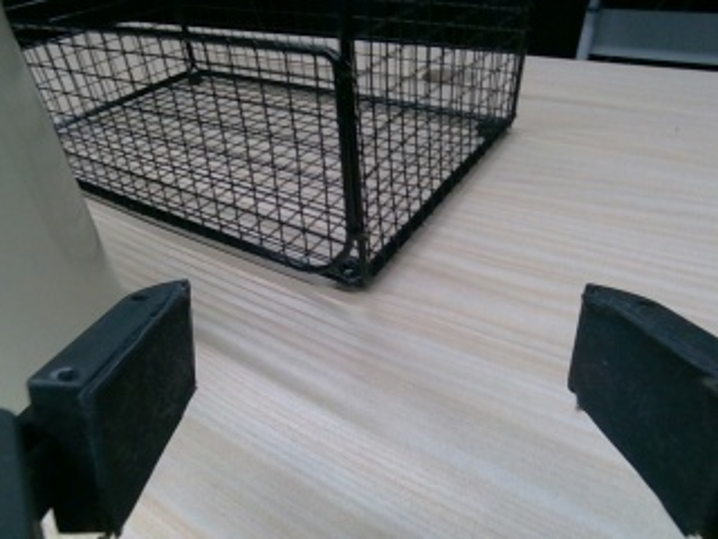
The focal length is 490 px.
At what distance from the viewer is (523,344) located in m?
0.195

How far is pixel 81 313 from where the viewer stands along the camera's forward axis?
0.153m

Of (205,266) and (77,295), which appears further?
(205,266)

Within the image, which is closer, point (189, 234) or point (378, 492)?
point (378, 492)

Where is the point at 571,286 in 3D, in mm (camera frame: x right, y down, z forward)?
(93, 7, 220)

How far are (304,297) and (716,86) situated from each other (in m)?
0.383

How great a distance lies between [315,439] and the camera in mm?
165

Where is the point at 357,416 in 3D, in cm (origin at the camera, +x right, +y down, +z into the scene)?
(-0.1, 5.2, 17.1)

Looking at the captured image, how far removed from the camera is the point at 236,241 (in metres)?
0.245

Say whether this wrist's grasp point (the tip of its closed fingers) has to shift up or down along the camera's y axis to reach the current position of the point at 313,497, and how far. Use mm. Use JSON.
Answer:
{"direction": "down", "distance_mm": 64}

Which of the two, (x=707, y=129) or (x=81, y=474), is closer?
(x=81, y=474)

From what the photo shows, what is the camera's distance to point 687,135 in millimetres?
330

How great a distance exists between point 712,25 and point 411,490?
2087 mm

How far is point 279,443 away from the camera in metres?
0.164

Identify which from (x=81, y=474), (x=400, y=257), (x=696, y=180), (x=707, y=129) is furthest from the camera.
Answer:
(x=707, y=129)

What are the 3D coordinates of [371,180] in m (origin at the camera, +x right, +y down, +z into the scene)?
(0.007, -0.054, 0.299)

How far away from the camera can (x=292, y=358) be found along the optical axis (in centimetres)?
19.3

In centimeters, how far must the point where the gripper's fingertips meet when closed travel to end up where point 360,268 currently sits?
10.0

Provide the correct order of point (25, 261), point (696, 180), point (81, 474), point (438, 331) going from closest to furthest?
point (81, 474) → point (25, 261) → point (438, 331) → point (696, 180)

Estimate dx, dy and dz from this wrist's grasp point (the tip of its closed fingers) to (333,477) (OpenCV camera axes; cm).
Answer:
(-1.1, 5.9, 4.2)

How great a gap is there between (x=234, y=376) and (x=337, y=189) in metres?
0.145

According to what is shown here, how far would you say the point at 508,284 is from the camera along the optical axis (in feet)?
0.733

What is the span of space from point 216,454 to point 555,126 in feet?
1.022

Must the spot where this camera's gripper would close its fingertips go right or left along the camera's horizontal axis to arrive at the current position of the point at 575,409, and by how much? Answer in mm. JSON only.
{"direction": "right", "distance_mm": 71}

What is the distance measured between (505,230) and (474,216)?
19mm

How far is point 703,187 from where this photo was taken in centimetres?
28.0

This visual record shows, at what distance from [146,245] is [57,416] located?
21.5 cm
